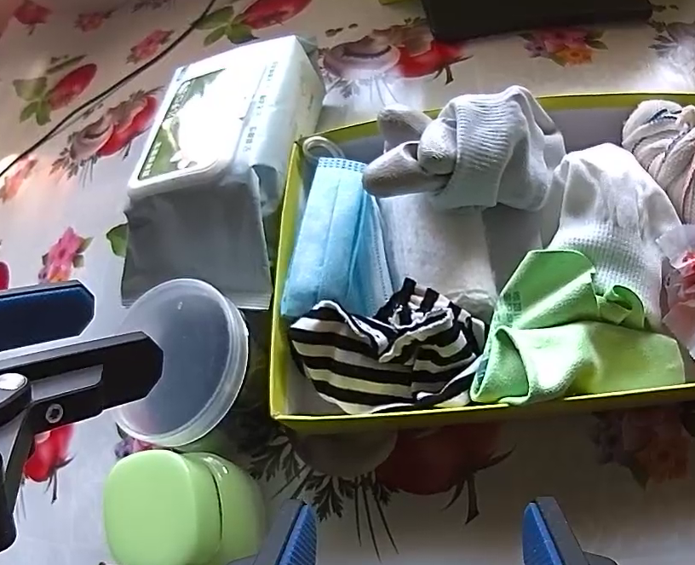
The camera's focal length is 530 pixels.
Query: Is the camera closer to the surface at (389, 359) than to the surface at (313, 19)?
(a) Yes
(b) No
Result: a
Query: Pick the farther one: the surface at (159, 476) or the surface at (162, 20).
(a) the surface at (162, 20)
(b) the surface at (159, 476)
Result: a
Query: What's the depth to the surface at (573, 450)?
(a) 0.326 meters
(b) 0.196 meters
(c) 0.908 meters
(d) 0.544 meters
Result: b
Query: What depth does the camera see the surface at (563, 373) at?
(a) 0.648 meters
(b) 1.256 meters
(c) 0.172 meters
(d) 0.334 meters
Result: c
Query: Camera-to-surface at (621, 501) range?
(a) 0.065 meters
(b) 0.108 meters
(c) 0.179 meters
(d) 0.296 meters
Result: c
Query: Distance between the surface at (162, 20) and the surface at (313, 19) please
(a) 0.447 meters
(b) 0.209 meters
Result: b
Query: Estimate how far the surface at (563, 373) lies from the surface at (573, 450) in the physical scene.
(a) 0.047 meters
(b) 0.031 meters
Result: a
